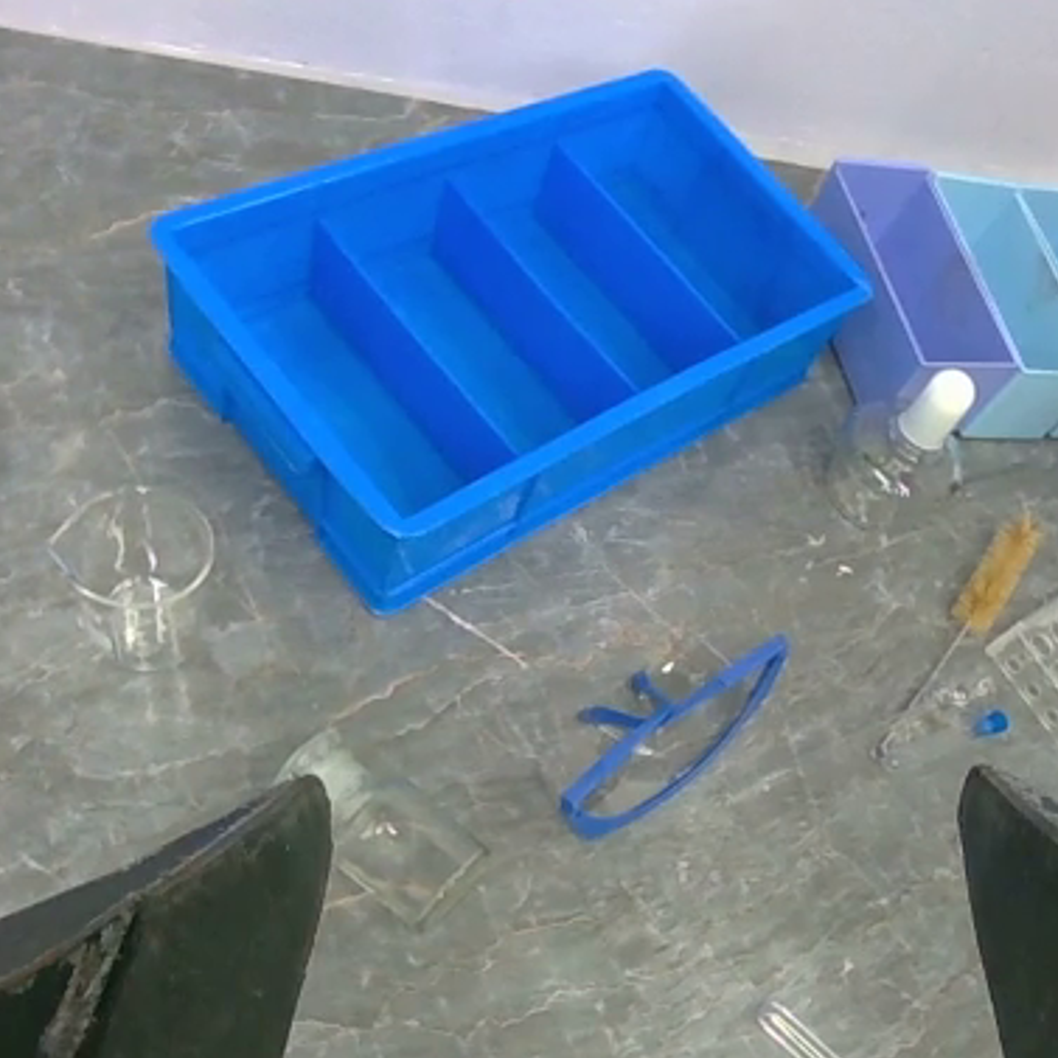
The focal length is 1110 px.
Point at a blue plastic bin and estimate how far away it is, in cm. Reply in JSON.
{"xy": [456, 329], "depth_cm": 63.1}
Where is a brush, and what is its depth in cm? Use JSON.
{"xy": [986, 596], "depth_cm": 65.9}
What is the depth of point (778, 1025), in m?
0.516
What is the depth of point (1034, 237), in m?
0.753
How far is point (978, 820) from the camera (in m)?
0.142
